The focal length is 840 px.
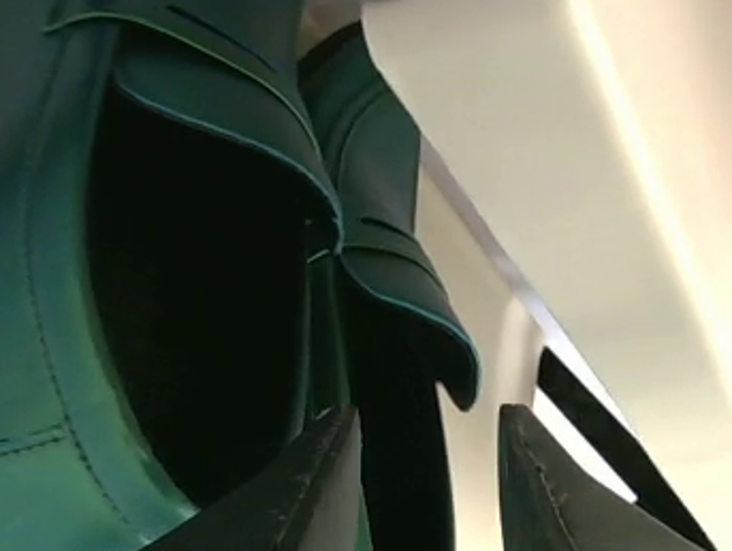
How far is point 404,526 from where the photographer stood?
0.852ft

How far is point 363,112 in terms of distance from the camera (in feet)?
1.15

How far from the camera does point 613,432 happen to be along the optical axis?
542 millimetres

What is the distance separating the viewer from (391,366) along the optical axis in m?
0.28

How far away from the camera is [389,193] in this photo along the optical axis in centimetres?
32.9

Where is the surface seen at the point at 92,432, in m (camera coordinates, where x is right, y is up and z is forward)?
(-0.055, -0.032, 0.171)

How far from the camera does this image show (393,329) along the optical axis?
0.29 meters

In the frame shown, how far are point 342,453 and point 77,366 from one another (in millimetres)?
78

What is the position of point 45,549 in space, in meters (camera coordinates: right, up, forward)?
(-0.066, -0.056, 0.172)

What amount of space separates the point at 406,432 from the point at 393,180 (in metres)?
0.11

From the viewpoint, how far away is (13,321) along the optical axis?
0.18 m

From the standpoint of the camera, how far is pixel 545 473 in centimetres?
10.5

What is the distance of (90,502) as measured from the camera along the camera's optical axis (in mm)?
170

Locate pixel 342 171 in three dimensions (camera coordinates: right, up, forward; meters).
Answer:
(-0.008, 0.038, 0.313)
